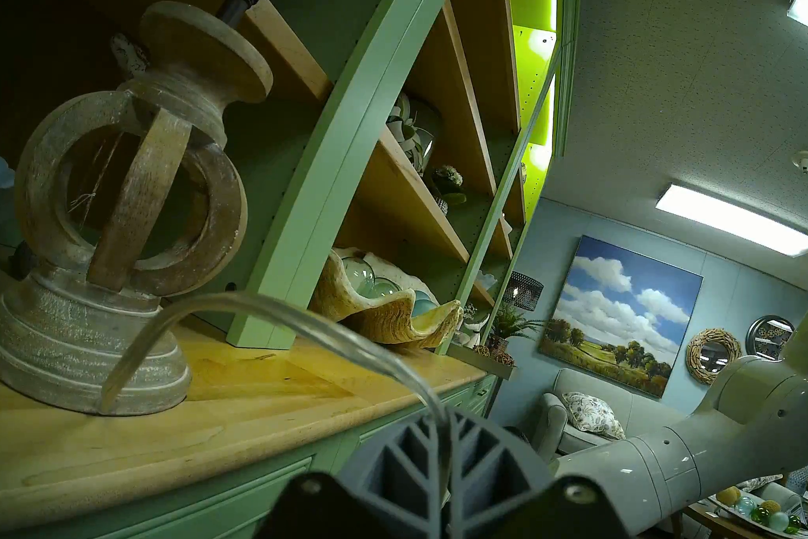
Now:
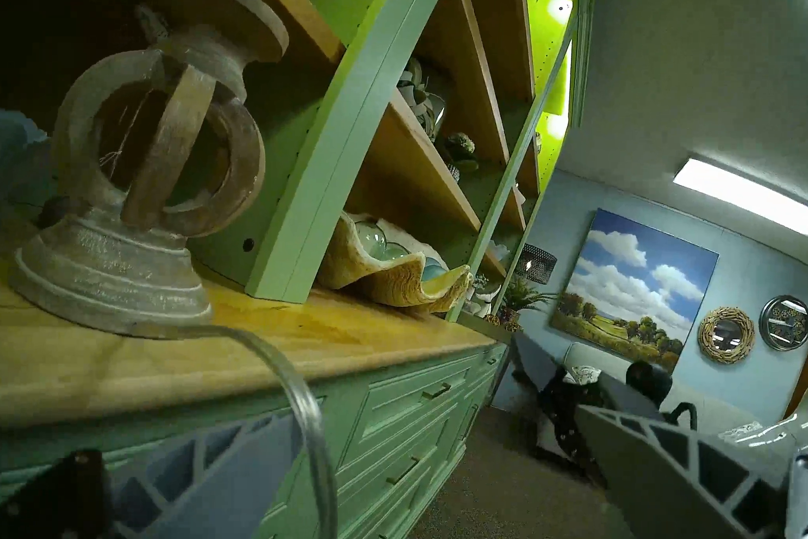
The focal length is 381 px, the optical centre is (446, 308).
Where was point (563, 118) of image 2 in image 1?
[547, 148]
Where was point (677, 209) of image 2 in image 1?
[662, 234]
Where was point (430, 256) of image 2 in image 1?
[419, 290]
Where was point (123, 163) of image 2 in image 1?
[96, 208]
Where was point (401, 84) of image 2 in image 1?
[390, 120]
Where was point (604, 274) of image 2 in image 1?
[590, 300]
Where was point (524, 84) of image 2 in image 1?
[510, 116]
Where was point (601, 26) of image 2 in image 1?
[584, 57]
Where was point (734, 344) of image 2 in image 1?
[721, 364]
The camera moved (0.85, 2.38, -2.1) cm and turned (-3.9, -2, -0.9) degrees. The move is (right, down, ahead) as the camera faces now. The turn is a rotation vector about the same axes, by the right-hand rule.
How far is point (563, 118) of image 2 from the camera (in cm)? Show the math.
In image 1: (547, 148)
Lens distortion: small
Without the rotation = (547, 148) rotated by (3.9, 2, 0.9) degrees = (568, 116)
Disparity in x = 568 − 563 = 5 px, too small to triangulate
Estimated depth ≈ 209.5 cm
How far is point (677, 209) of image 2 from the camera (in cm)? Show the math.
In image 1: (662, 234)
Lens distortion: too large to triangulate
Estimated depth ≈ 363.0 cm
